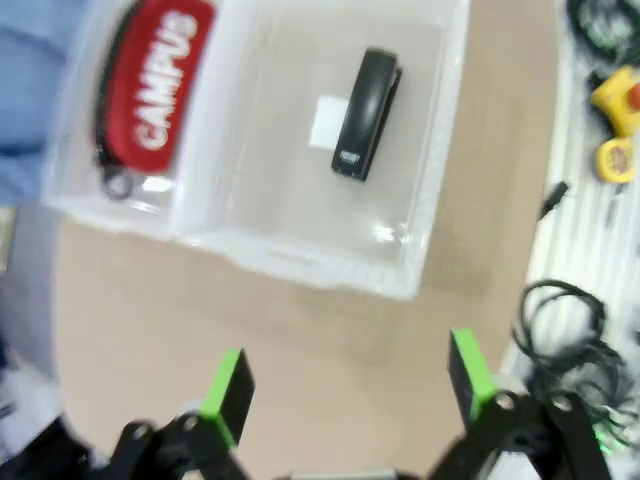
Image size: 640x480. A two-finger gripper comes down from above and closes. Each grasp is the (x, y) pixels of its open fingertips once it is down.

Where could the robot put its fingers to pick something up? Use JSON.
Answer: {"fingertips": [[340, 112], [392, 127]]}

